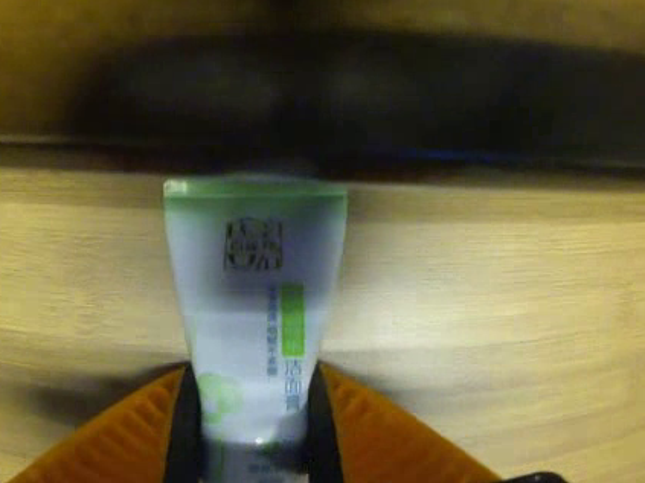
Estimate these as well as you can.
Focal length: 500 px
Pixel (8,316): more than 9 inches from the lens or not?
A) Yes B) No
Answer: B) No
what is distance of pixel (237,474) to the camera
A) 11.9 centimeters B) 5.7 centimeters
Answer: A) 11.9 centimeters
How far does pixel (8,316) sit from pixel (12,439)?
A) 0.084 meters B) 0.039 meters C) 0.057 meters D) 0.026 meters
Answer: C) 0.057 meters
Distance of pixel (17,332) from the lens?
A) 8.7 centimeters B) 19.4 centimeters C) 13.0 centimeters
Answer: C) 13.0 centimeters
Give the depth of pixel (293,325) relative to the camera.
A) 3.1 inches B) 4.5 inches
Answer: B) 4.5 inches
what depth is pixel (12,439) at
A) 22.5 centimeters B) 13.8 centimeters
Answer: B) 13.8 centimeters
